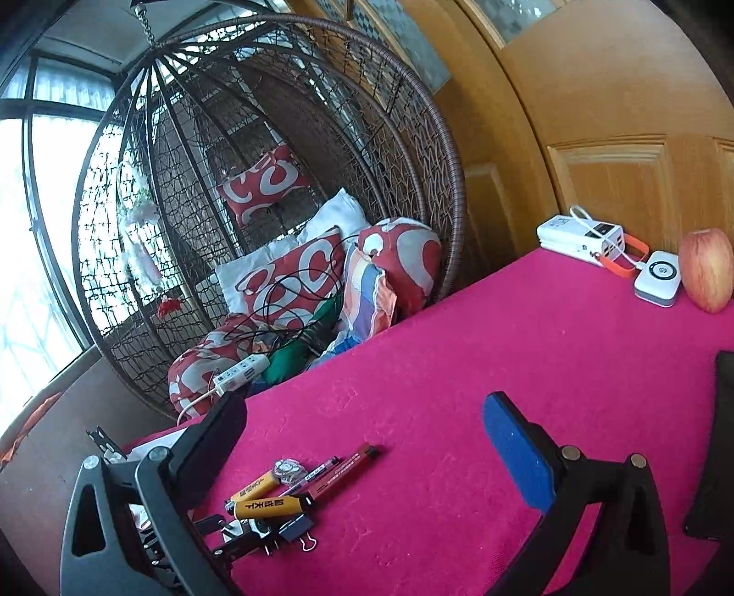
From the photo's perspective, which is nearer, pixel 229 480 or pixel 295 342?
pixel 229 480

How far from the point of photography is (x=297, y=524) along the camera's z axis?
0.192 meters

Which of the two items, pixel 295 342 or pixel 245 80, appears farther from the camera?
pixel 245 80

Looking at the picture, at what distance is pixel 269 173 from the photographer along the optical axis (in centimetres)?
83.0

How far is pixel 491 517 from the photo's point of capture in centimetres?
14.3

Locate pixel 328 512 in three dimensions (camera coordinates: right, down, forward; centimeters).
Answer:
(-3.4, 18.5, 20.7)

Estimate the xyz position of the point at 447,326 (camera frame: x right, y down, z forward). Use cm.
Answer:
(11.2, 2.4, 37.0)

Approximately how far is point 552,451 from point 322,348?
1.833 ft

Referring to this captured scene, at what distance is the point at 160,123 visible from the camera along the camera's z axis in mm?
628

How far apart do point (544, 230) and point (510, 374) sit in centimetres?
27.9

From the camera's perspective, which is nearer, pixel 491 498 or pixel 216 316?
pixel 491 498

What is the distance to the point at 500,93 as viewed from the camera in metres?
0.339

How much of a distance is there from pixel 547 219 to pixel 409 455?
46.1cm

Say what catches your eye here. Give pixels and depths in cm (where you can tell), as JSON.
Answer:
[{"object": "wicker hanging chair", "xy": [413, 151], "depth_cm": 58.5}, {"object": "power bank", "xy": [580, 234], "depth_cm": 30.6}, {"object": "apple", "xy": [706, 270]}]

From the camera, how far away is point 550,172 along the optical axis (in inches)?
14.59

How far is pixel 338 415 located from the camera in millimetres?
326

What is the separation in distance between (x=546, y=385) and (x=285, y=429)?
31.7cm

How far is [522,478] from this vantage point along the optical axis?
68 millimetres
